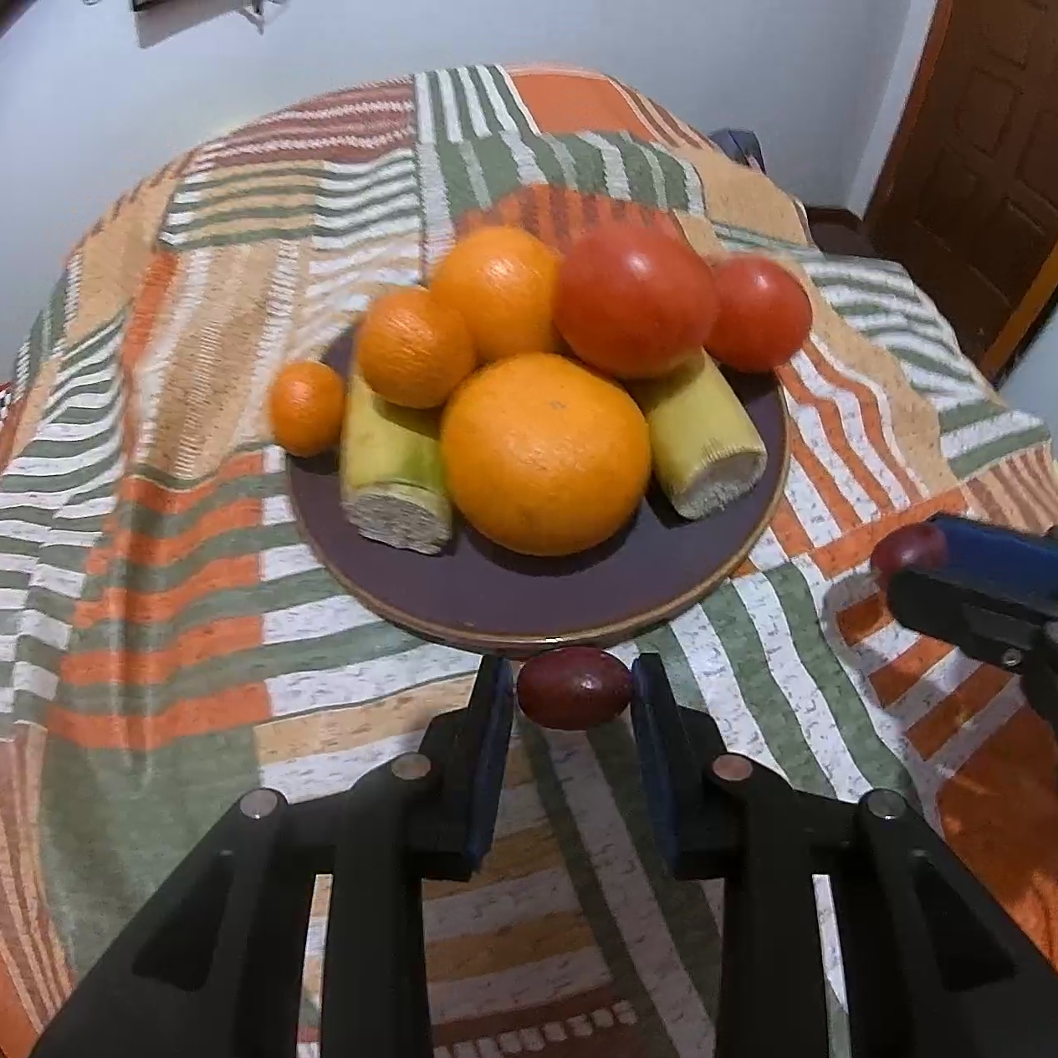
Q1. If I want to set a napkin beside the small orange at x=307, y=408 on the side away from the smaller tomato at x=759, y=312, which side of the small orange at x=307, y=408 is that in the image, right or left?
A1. left

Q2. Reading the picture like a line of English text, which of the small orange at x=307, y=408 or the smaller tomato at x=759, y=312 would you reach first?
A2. the small orange

